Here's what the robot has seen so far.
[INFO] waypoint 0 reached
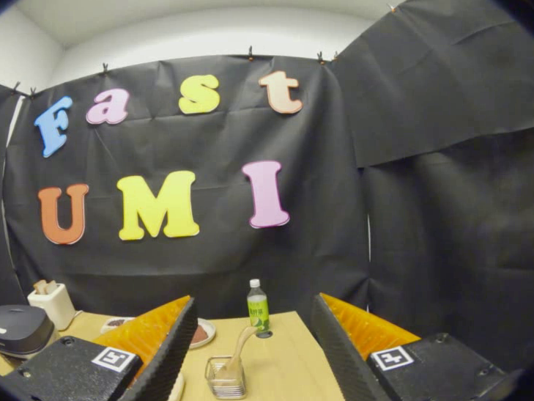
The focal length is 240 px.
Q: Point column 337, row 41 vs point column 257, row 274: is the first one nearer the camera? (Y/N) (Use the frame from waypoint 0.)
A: N
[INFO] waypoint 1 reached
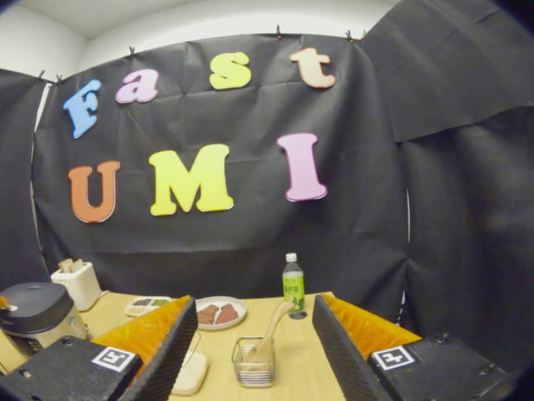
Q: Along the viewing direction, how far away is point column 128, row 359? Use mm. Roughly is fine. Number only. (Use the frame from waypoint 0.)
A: 56
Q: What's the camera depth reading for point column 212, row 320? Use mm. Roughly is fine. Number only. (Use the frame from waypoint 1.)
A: 623
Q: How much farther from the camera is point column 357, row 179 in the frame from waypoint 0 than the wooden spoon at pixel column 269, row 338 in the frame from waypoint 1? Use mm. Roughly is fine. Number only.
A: 647
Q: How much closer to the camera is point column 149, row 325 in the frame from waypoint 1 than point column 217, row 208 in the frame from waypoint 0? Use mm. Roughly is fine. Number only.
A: 874
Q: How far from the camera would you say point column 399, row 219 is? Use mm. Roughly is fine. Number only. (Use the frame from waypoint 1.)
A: 917
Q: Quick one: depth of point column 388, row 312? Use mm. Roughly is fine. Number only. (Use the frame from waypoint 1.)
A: 902
